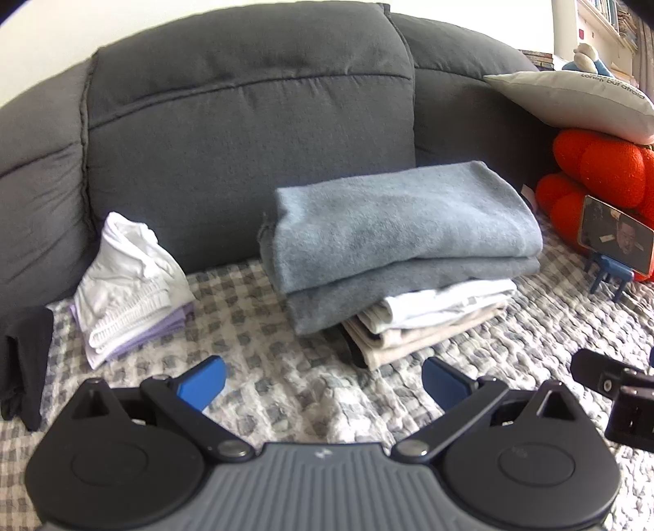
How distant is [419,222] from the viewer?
23.0 centimetres

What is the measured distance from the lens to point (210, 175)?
0.374 metres

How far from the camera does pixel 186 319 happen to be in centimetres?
35.2

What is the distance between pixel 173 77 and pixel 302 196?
0.327m

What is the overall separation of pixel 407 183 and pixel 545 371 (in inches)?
9.86

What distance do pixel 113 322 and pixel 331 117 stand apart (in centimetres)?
39.6

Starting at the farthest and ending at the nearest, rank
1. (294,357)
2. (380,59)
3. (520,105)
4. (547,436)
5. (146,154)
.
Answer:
1. (520,105)
2. (380,59)
3. (146,154)
4. (294,357)
5. (547,436)

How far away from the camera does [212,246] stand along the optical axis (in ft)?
1.329

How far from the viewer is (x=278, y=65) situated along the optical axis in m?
0.378

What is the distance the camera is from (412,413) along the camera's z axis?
0.790ft

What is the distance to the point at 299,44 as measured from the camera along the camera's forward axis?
369 millimetres

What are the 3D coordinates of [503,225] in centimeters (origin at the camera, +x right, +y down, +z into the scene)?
(17.3, -5.9, 25.1)

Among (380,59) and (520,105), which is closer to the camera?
(380,59)

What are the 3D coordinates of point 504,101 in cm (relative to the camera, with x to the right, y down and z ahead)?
(39.1, -39.8, 47.9)

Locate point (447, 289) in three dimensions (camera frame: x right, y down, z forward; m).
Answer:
(0.113, 0.002, 0.261)

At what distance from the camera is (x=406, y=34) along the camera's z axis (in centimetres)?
43.9

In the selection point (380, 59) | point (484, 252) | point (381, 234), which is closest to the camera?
point (381, 234)

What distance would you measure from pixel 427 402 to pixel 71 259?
1.809ft

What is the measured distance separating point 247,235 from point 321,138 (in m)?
0.173

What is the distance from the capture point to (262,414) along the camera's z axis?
0.830 ft

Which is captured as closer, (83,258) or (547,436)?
(547,436)

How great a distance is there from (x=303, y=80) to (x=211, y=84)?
142mm
